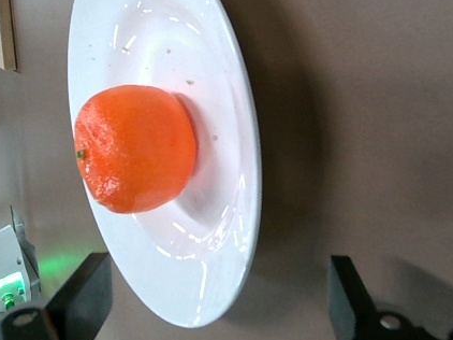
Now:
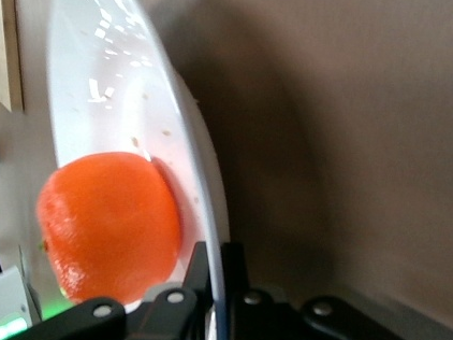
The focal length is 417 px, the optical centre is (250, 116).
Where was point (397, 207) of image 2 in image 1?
[372, 86]
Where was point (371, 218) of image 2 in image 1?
[353, 99]
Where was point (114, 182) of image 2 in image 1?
[135, 97]
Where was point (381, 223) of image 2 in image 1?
[360, 101]
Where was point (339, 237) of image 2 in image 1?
[327, 120]
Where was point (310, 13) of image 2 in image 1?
out of view
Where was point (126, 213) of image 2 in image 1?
[146, 122]
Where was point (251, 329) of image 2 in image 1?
on the gripper
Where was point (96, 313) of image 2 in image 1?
on the gripper
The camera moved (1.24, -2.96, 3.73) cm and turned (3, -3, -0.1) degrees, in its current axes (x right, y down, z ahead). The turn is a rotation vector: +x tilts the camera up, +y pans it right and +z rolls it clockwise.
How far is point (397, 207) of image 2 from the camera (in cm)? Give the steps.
In image 1: (372, 86)
Lens distortion: small
Without the rotation = (372, 86) rotated by (-3, 3, 0.1) degrees = (396, 108)
Parallax in y = 108 − 207 = -99 px
Pixels from centre = 108 − 116 = -8 px
Depth = (focal length × move down − pixels from centre × move ahead) / parallax = (417 × (-2.96) − (-8) × 3.73) / (-99) = (-1234.32 − (-29.84)) / (-99) = -1204.48 / (-99) = 12.2 cm
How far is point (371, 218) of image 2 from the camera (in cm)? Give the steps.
In image 1: (353, 99)
Lens distortion: small
Without the rotation = (353, 99) rotated by (-3, 3, 0.1) degrees = (376, 121)
Parallax in y = 121 − 218 = -97 px
Pixels from centre = 121 − 116 = 5 px
Depth = (focal length × move down − pixels from centre × move ahead) / parallax = (417 × (-2.96) − 5 × 3.73) / (-97) = (-1234.32 − 18.65) / (-97) = -1252.97 / (-97) = 12.9 cm
